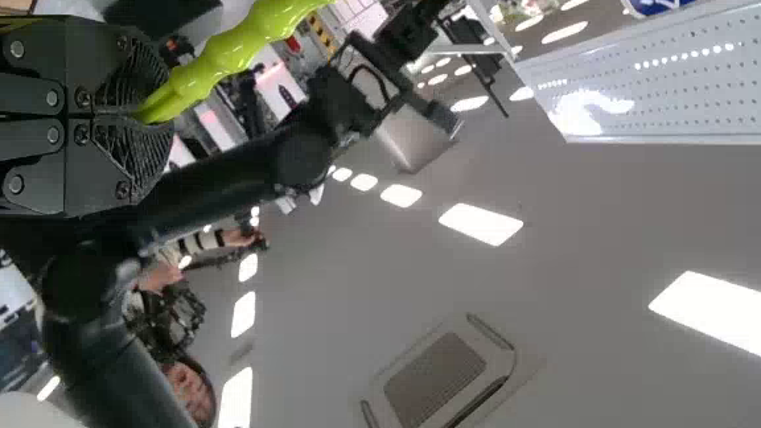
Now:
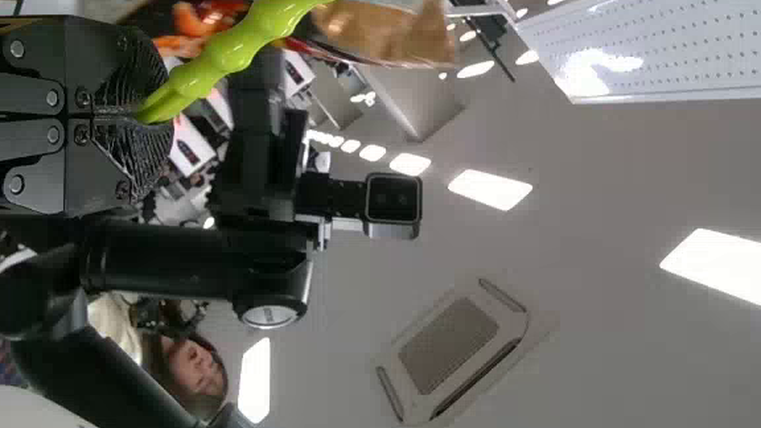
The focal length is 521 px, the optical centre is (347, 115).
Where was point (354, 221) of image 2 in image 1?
moved
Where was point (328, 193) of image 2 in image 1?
moved
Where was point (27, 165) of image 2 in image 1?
on the gripper
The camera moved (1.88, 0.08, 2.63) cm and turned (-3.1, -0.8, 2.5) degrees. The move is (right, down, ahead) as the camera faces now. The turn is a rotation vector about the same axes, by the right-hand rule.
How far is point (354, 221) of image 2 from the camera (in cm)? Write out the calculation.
Same point in image 1: it moved, so can't triangulate
Depth by eye ≈ 38.8 cm
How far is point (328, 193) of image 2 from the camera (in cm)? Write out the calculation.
Same point in image 1: it moved, so can't triangulate
Depth by eye ≈ 40.0 cm
